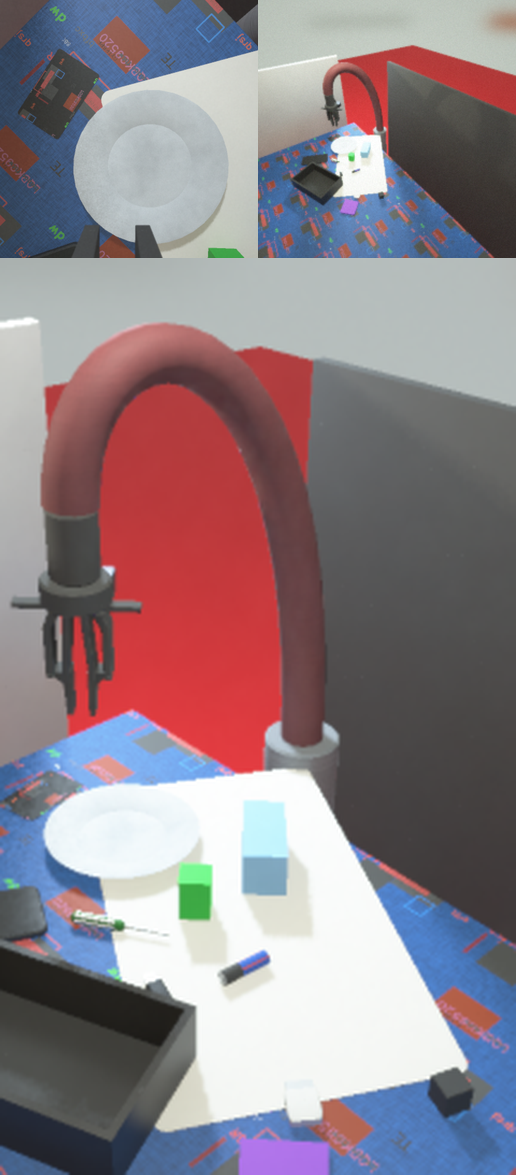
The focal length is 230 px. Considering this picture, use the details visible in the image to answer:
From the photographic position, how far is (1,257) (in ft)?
0.852

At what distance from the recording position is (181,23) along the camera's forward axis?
0.854 ft

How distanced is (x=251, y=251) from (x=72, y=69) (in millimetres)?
288

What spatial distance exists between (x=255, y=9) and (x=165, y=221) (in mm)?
312

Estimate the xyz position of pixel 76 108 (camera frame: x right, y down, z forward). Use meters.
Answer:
(-0.058, -0.022, 0.258)

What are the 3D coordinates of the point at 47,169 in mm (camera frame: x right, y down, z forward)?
(-92, 45, 259)

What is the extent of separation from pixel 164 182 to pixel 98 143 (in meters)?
0.084

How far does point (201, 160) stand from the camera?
0.838 feet

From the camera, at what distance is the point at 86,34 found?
10.11 inches

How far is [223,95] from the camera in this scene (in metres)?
0.263

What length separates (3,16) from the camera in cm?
46.7

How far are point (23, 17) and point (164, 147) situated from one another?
1.507 feet

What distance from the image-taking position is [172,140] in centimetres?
25.8

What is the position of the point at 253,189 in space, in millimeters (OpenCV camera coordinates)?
(139, 68, 267)

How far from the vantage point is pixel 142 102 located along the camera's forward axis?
0.812 feet

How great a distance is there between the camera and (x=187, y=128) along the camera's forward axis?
0.253 m
